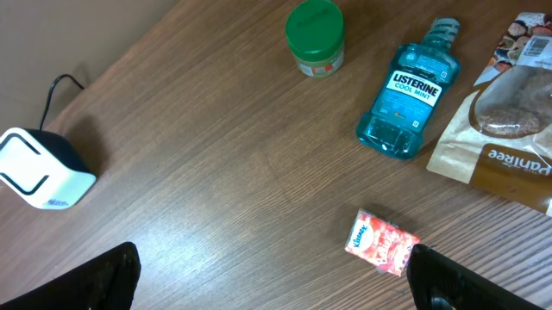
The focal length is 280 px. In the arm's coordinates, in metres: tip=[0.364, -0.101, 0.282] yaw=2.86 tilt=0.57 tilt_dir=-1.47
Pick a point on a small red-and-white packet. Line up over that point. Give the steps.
Small red-and-white packet: at (380, 244)
Where the gripper would land: (323, 201)
Error right in the image ≈ 0.067 m
Error up in the image ≈ -0.045 m
Image right, in the arm's axes = (cos(yaw), sin(yaw)) = (cos(2.86), sin(2.86)) = (-0.961, 0.278)
Image up, in the arm's axes = (-sin(yaw), cos(yaw)) = (-0.278, -0.961)
Move = error right × image right + error up × image up = 0.067 × (-0.961, 0.278) + (-0.045) × (-0.278, -0.961) = (-0.052, 0.062) m
New position = tip + move = (0.364, -0.101) + (-0.052, 0.062) = (0.312, -0.039) m
Distance to move = √((-0.052)² + 0.062²) = 0.081 m
Lined up before moving (within 0.02 m)? 0.081 ≥ 0.02, so no
